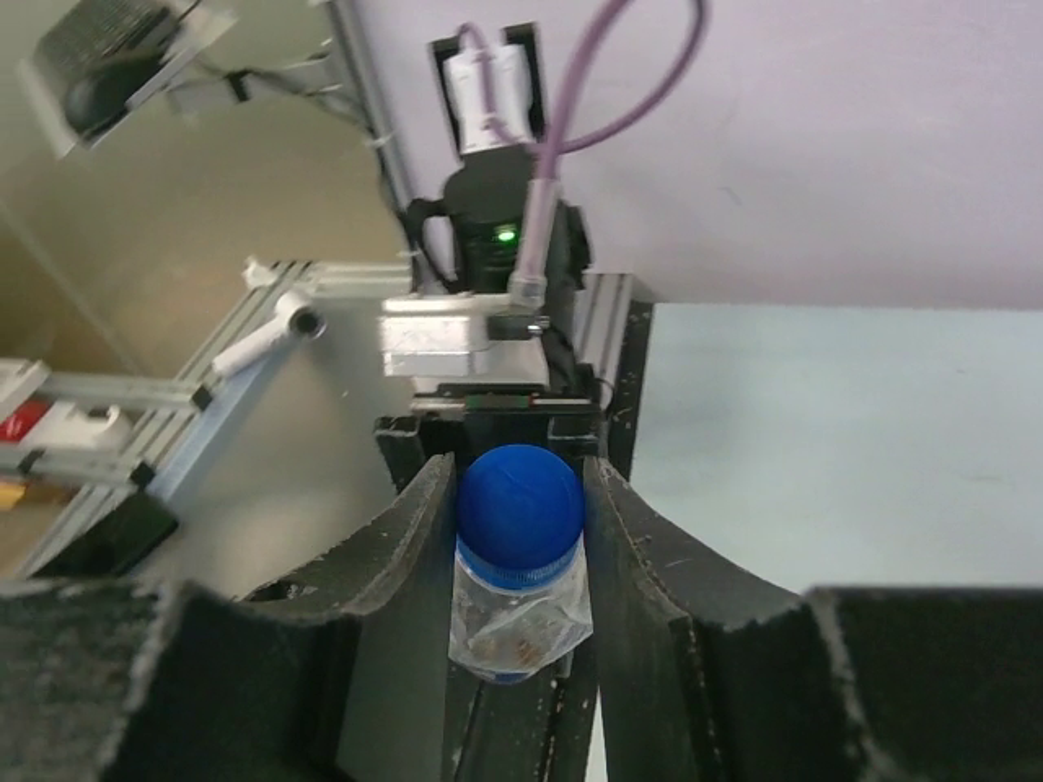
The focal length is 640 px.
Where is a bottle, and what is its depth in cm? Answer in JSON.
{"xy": [519, 579], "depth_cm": 13.5}
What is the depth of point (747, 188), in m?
0.741
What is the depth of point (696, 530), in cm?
58.2
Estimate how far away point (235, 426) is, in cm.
78.0
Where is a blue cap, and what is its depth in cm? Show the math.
Position in the image: (519, 504)
Edge pixels: (520, 445), (520, 588)
Span in pixels = 588 - 445 = 143 px
Physical span ≈ 3.1 cm
Depth = focal length · physical span / span in pixels = 640 · 3.1 / 143 = 13.9 cm
